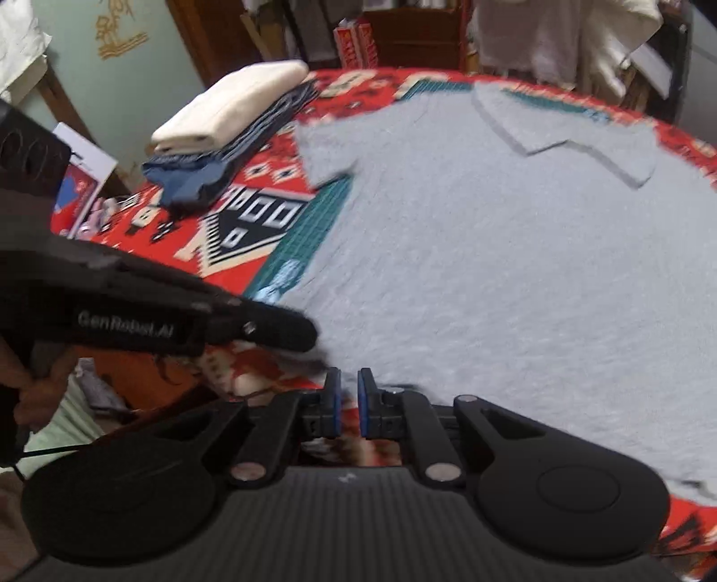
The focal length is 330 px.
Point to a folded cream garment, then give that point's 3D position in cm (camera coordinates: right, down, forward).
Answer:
[233, 108], at (-14.4, -23.9, 36.1)

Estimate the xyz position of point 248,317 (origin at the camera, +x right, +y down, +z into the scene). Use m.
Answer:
(-0.046, 0.011, 0.153)

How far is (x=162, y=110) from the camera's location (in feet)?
4.215

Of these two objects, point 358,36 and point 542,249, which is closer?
point 542,249

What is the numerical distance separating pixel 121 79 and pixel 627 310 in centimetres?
180.0

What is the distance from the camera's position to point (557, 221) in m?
0.234

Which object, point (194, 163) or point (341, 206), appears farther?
point (194, 163)

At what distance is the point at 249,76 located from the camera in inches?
17.13

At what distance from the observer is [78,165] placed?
96.8cm

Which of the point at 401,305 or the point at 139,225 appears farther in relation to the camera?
the point at 139,225

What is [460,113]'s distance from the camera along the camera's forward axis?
0.361 meters

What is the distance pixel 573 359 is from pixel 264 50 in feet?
8.988

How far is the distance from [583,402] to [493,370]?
0.064m

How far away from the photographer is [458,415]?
0.082m

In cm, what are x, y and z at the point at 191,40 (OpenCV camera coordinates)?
(-77.6, -127.3, 116.8)

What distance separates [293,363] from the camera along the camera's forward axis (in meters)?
0.213

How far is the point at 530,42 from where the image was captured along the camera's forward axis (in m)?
0.584

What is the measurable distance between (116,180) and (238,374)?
4.951ft
